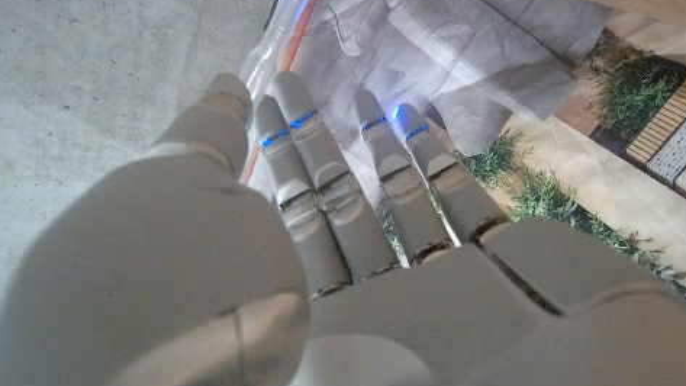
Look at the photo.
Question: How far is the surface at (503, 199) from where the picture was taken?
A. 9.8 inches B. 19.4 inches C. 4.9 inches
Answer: B

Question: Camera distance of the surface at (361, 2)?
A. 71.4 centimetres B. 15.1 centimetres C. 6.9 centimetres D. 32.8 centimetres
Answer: A

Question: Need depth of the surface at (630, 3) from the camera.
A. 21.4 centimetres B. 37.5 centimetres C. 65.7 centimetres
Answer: B

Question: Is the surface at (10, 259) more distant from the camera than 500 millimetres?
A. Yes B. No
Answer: A

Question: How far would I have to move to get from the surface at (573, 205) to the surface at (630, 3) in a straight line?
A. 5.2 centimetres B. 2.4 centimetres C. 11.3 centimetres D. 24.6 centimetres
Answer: D

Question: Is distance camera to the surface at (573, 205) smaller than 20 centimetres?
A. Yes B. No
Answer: B

